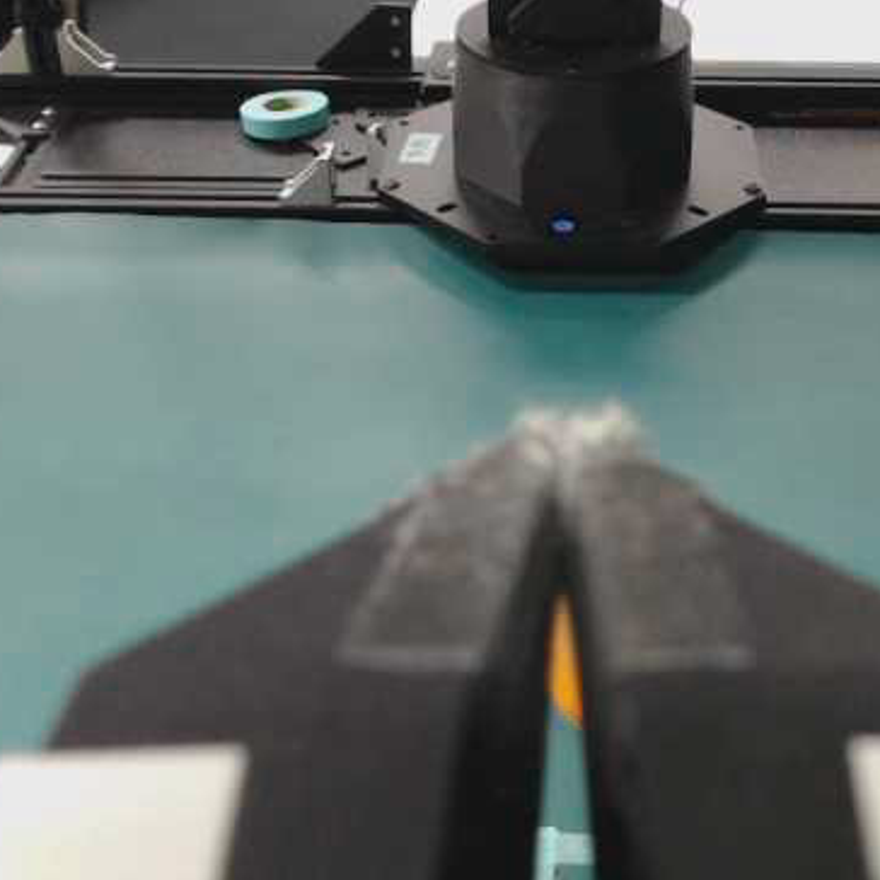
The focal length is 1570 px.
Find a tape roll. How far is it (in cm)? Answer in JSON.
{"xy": [284, 112], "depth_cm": 88.7}
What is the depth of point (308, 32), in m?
1.424
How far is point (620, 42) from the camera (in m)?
0.705
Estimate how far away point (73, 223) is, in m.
0.802
